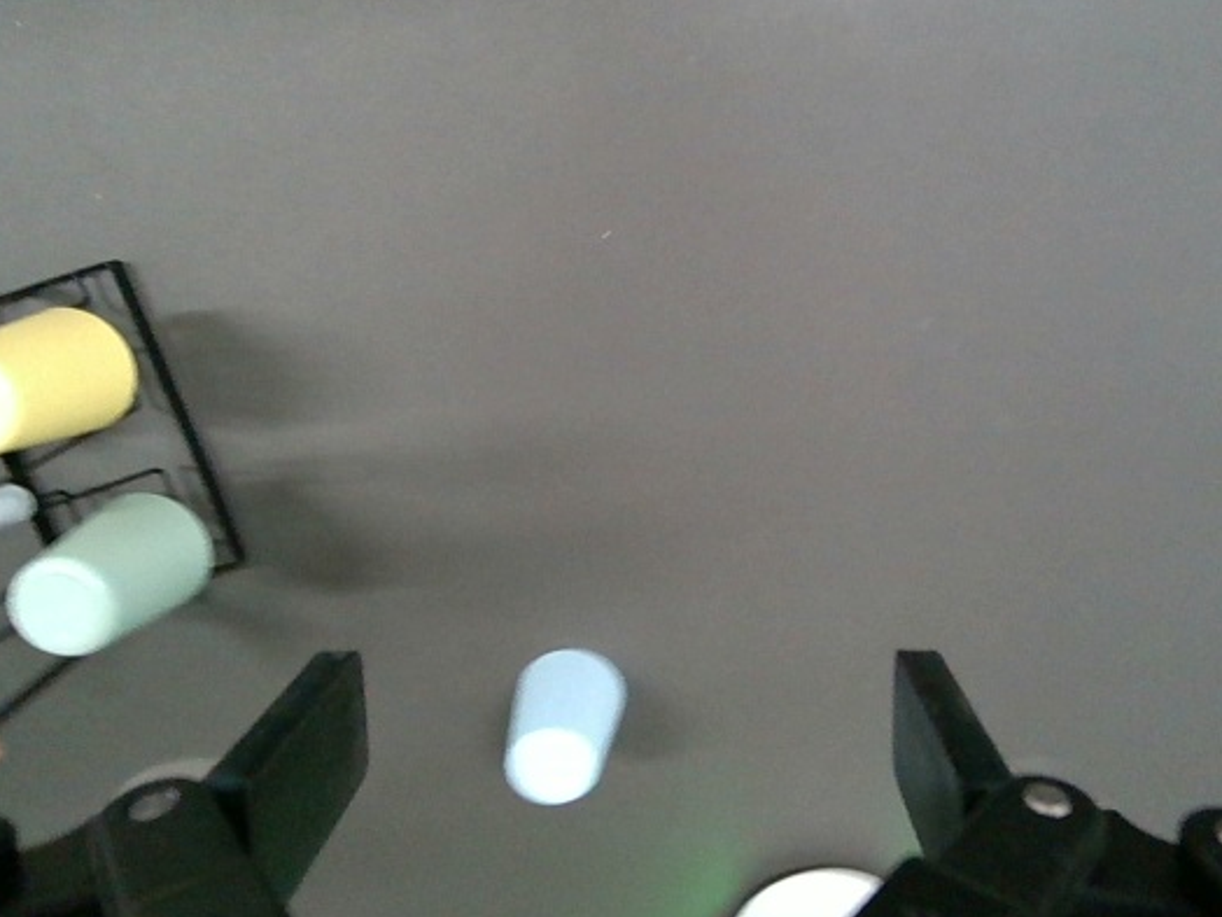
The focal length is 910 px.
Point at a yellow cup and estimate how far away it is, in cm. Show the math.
Location: (45, 379)
Opposite edges: (7, 326), (41, 442)
Span in pixels = sqrt((41 - 7)^2 + (442 - 326)^2) = 121 px
True span ≈ 7.0 cm
Depth = focal length * true span / span in pixels = 910 * 7.0 / 121 = 52.6 cm
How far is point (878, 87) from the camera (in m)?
0.56
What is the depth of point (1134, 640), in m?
0.65
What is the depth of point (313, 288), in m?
0.60
